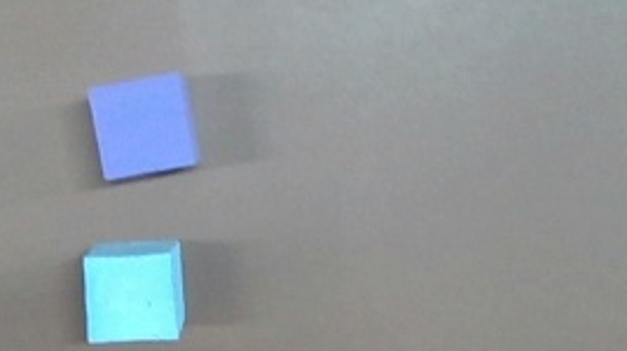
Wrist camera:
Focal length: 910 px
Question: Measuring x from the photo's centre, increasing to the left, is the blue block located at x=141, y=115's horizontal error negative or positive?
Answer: Positive

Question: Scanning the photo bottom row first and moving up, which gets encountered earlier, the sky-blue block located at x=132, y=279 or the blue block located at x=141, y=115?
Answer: The sky-blue block

